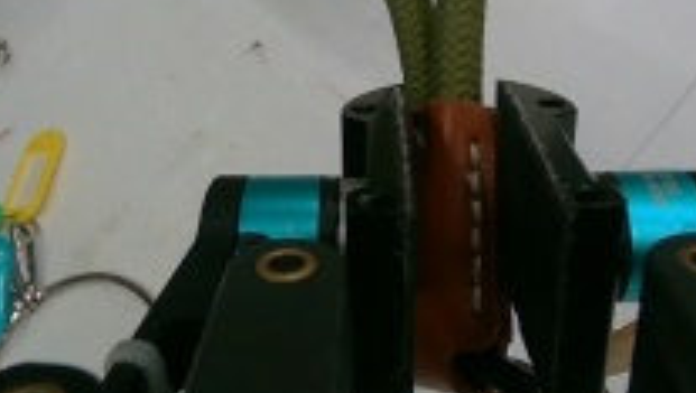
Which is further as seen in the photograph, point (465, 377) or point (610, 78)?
point (610, 78)

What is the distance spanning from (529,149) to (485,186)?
0.01 meters

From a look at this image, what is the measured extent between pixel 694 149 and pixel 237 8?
214mm

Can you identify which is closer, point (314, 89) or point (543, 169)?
point (543, 169)

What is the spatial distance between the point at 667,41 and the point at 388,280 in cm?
23.3

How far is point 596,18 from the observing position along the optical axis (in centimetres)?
28.3

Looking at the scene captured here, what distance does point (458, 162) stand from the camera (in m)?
0.10

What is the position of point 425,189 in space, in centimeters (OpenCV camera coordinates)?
(1.1, -0.1, 9.9)

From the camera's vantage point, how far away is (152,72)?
34.9 cm

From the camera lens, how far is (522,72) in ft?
0.93

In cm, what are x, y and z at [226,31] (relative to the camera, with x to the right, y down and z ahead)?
(-5.7, -7.9, 34.4)

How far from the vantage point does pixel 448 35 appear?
0.10m

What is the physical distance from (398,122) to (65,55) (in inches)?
12.75

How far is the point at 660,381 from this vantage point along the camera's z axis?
0.07 metres

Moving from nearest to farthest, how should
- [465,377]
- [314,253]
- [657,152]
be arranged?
[314,253] → [465,377] → [657,152]

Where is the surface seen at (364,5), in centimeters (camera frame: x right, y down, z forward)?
(0.8, -8.7, 32.4)

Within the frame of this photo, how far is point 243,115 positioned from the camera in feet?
1.05

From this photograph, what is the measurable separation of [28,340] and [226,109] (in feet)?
0.41

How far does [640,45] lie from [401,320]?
0.23m

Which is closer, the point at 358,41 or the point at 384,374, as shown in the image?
the point at 384,374

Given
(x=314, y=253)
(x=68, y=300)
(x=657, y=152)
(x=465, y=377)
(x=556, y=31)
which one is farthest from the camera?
(x=68, y=300)

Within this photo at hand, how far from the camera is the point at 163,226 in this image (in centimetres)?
31.1

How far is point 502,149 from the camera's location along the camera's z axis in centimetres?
9.8
